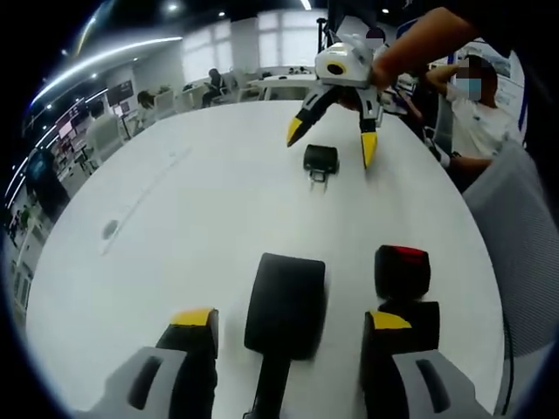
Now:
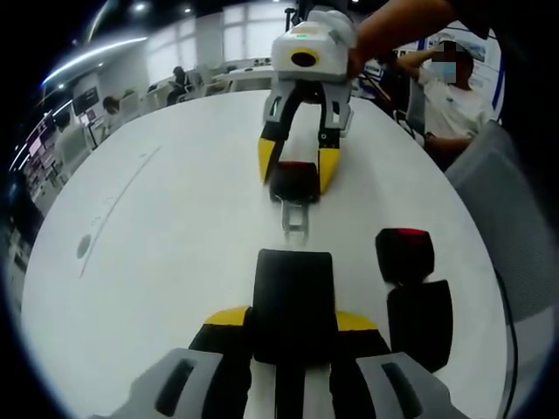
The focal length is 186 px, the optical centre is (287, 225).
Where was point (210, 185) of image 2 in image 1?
[233, 189]
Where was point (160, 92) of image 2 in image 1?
[195, 91]
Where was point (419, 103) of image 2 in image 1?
[447, 120]
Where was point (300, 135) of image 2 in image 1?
hidden
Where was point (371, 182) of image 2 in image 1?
[384, 199]
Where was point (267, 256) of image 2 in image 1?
[268, 260]
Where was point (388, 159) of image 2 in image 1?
[405, 177]
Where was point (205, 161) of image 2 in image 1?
[231, 166]
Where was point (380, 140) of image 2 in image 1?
[401, 158]
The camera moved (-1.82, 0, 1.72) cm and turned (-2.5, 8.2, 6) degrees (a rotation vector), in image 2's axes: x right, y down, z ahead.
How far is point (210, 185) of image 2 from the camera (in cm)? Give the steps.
In image 1: (233, 189)
Lens distortion: too large to triangulate
Depth: about 21.0 cm
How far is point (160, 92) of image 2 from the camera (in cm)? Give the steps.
In image 1: (195, 91)
Lens distortion: too large to triangulate
Depth: about 237.7 cm
